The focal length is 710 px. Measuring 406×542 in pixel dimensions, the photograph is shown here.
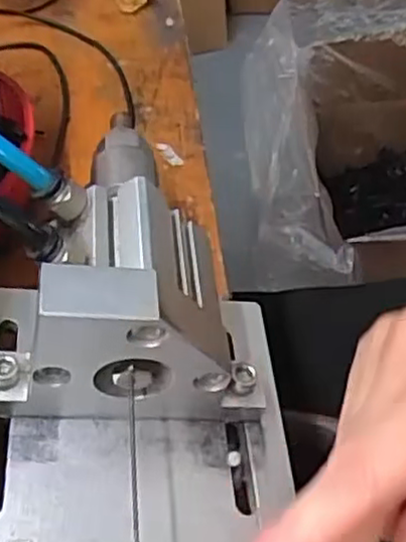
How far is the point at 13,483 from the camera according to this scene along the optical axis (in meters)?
0.247

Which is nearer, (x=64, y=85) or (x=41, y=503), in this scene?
(x=41, y=503)

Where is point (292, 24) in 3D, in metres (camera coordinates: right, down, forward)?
(0.115, -0.315, 0.887)

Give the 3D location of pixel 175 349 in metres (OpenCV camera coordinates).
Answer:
(-0.009, 0.025, 0.235)

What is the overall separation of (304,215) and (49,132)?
378 mm

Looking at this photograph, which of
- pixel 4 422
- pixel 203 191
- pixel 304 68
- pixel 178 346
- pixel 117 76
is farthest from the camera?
pixel 304 68

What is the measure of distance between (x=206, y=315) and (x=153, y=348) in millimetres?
26

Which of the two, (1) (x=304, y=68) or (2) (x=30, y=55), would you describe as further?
(1) (x=304, y=68)

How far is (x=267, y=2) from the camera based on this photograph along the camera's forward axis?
5.791 feet

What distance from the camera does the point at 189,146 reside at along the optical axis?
0.398 meters

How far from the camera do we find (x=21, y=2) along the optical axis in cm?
47.7

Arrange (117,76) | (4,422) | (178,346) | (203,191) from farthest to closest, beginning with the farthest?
(117,76)
(203,191)
(4,422)
(178,346)

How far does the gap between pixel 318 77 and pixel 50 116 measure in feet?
1.845

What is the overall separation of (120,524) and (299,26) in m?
0.776

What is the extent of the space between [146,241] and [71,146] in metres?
0.183

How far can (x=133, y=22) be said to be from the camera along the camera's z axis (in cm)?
46.9

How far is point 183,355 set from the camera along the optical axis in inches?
9.40

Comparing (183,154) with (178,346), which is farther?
(183,154)

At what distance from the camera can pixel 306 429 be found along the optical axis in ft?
1.612

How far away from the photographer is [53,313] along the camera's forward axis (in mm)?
213

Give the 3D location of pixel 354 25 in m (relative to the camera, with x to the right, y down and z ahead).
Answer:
(0.200, -0.325, 0.922)

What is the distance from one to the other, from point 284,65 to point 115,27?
39.7 cm

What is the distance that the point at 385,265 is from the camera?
0.682 meters
